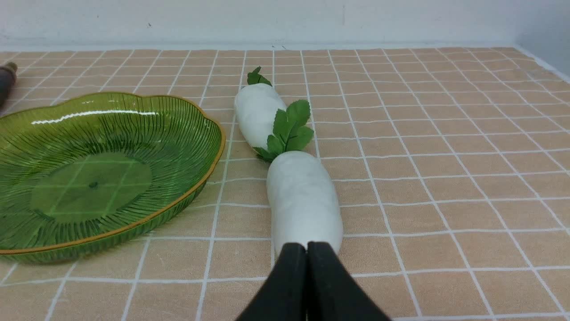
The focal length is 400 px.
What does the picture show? A tiled surface holds a green oval dish and two white, rounded vegetable-like objects with green leaves, with a dark gripper at the bottom edge.
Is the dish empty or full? The dish looks empty.
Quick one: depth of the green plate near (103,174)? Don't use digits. Three hundred eighty-nine millimetres.
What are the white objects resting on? The tiled surface
